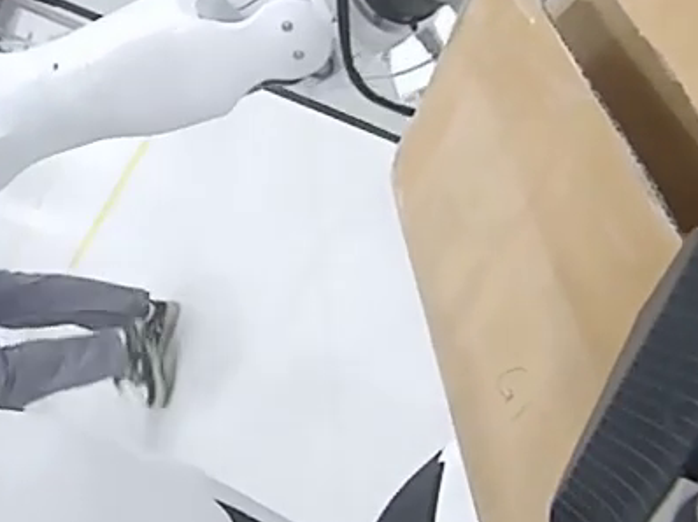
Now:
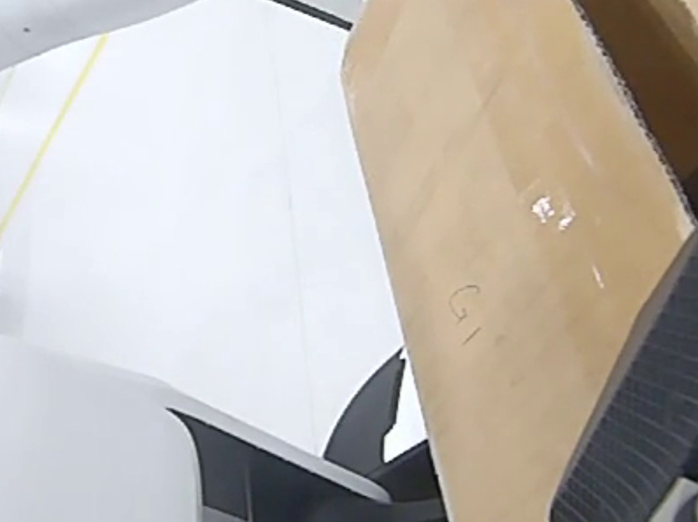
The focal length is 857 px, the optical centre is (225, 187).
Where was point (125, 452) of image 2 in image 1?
out of view
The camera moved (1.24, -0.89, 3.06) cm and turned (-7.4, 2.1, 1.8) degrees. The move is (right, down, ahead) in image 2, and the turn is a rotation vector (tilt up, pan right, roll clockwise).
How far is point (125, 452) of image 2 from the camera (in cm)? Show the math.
In image 1: out of view, so can't triangulate
Estimated depth: about 47.8 cm
